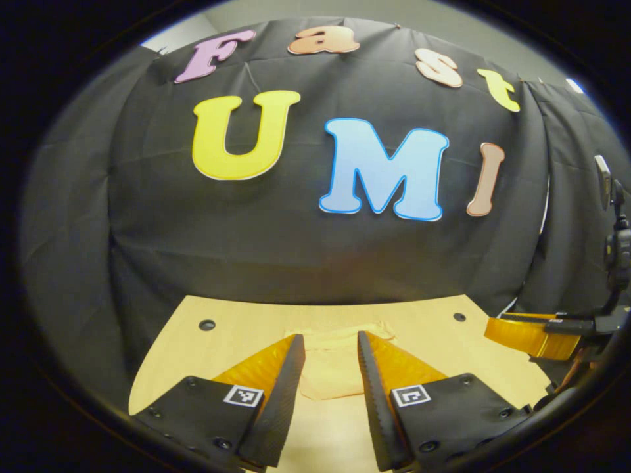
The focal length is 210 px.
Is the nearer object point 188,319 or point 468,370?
point 468,370

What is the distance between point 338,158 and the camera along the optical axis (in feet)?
1.915

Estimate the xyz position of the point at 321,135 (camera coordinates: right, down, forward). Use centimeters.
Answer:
(1.3, -34.2, 56.2)

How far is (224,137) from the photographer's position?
1.845 ft

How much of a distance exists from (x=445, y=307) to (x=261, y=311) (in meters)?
0.774

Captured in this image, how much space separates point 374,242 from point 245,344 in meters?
0.550

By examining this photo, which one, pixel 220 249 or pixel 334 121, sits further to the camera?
pixel 220 249

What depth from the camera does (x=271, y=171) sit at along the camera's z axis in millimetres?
606

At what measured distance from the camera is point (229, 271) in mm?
681

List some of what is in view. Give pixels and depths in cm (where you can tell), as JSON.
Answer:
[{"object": "stand", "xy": [617, 249]}, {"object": "peach shirt", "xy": [332, 372], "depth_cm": 40.4}, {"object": "light wooden table", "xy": [437, 335], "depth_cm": 57.2}]

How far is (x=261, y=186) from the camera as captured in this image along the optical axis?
2.025 ft

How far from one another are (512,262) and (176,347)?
4.101 ft

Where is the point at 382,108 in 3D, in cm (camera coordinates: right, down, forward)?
(19.8, -45.7, 51.5)

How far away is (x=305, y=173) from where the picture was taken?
2.001 ft

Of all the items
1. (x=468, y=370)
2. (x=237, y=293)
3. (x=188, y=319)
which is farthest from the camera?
(x=237, y=293)

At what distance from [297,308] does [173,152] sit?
788mm

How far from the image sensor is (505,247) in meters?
0.608

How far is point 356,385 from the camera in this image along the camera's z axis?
0.359 m
